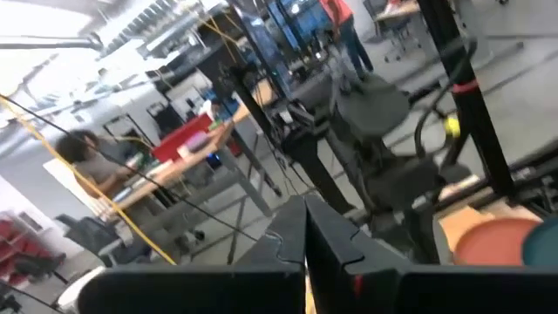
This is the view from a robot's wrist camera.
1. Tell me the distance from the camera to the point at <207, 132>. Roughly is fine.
roughly 8 feet
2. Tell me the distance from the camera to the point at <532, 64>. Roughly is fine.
roughly 8 feet
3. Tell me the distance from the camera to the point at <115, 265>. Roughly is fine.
roughly 9 feet
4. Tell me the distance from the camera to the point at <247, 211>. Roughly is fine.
roughly 11 feet
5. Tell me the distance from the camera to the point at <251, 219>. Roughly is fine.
roughly 10 feet
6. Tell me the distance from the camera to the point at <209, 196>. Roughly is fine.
roughly 8 feet
